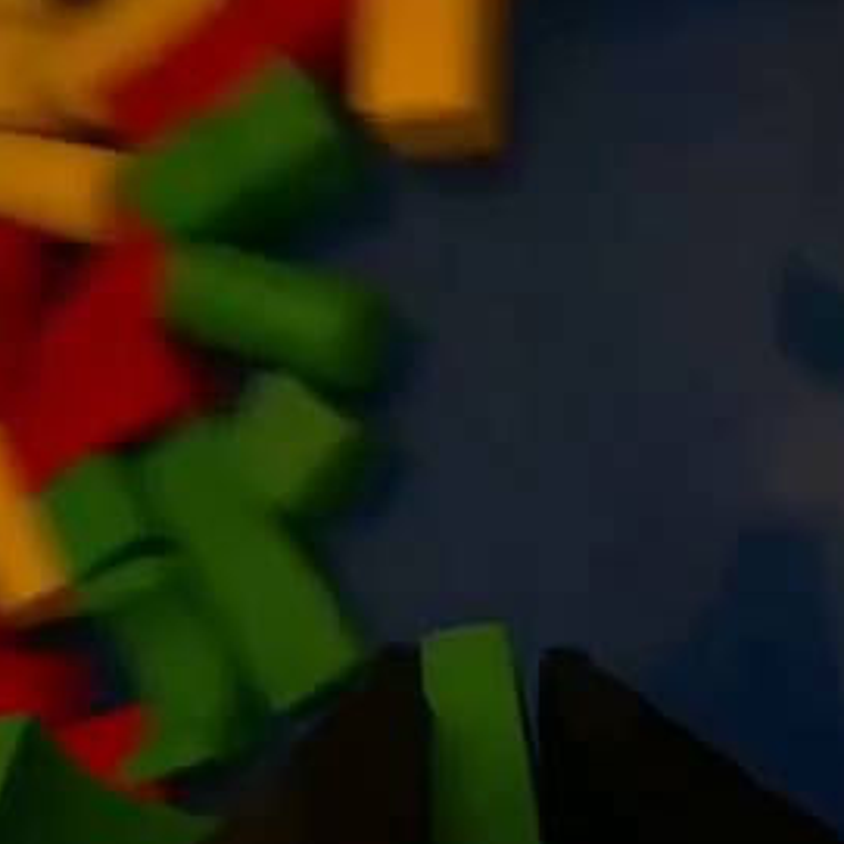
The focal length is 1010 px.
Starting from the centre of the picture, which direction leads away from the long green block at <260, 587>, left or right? right
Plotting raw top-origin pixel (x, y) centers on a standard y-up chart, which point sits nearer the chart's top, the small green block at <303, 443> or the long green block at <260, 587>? the long green block
